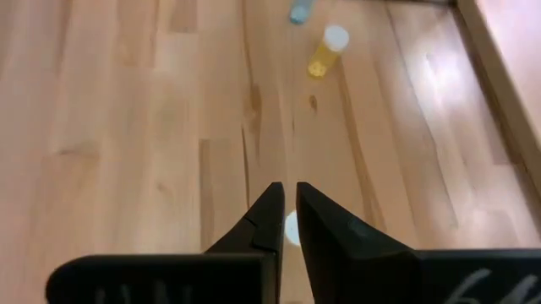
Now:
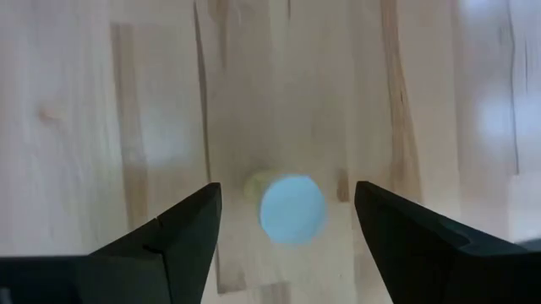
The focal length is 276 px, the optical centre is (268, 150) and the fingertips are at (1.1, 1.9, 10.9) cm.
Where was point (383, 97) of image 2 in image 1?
[354, 177]
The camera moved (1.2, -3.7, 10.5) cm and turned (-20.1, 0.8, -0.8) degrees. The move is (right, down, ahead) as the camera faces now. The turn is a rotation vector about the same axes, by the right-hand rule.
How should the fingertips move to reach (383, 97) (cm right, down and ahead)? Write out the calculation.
Same point in image 1: (354, 177)
Lens distortion: small
With the camera's turn undone = (354, 177) rotated by (20.1, -0.8, 0.8) degrees = (352, 80)
Shift in x = 352 - 383 = -31 px
Pixels from centre = 352 - 268 = 84 px
Depth = (focal length × move right - pixels from centre × move ahead) / shift = (276 × 1.2 - 84 × 10.5) / (-31) = (331.2 - 882) / (-31) = -550.8 / (-31) = 17.8 cm
Right of the camera = (x - centre x) × depth / focal length = (383 - 268) × 17.8 / 276 = 7.4 cm
Down from the camera = (y - centre y) × depth / focal length = (97 - 150) × 17.8 / 276 = -3.4 cm
Offset = (right, down, depth) - fingertips = (7.4, -3.4, 17.8) - (1.1, 1.9, 10.9) = (6.3, -5.3, 6.9) cm
Between the fingers? no
